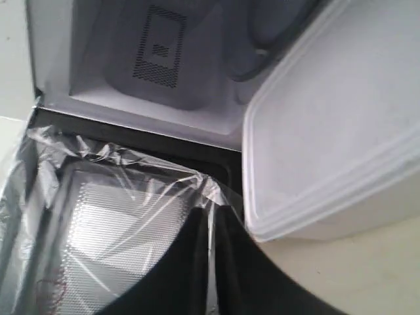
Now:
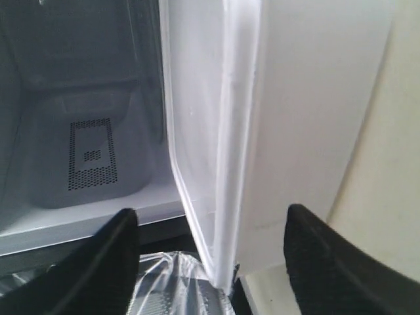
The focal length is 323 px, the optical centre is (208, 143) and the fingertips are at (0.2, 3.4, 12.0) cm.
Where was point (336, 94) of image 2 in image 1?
out of view
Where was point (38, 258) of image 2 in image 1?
[102, 132]
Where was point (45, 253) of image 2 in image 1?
[109, 130]
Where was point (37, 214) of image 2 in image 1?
[110, 92]
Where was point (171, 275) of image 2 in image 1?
[195, 191]
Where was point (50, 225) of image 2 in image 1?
[118, 108]
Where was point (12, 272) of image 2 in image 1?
[77, 133]
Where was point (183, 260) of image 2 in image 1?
[209, 184]
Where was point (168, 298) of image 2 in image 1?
[186, 205]
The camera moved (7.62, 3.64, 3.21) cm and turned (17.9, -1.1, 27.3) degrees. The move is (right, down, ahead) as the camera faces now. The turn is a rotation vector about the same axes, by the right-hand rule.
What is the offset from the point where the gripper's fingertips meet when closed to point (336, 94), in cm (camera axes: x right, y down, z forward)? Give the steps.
In image 1: out of view, so can't triangulate
Estimated depth ~ 12.2 cm
Right of the camera = (x - centre x) * depth / focal length = (336 - 208) * 12.2 / 323 = 4.8 cm
Down from the camera = (y - centre y) * depth / focal length = (94 - 143) * 12.2 / 323 = -1.9 cm
From the fingertips = (right, down, depth) - fingertips = (4.8, -1.9, 12.2) - (0.2, 3.4, 12.0) = (4.6, -5.3, 0.2) cm
Between the fingers? no
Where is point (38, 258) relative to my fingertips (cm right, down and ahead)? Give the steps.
In image 1: (102, 132)
Lens distortion: small
With the camera's turn undone = (102, 132) rotated by (-17.9, 1.1, -27.3) degrees = (134, 284)
Disparity in x = 134 - 38 = 96 px
Pixels from centre = 134 - 208 = -74 px
Depth = (focal length * move right - pixels from centre * move ahead) / disparity = (323 * 7.62 - (-74) * 3.21) / 96 = (2461.26 - (-237.54)) / 96 = 2698.8 / 96 = 28.1 cm
Right of the camera ~ -14.6 cm
Down from the camera ~ 9.9 cm
From the fingertips = (right, down, depth) - fingertips = (-14.6, 9.9, 28.1) - (0.2, 3.4, 12.0) = (-14.8, 6.5, 16.1) cm
Between the fingers? no
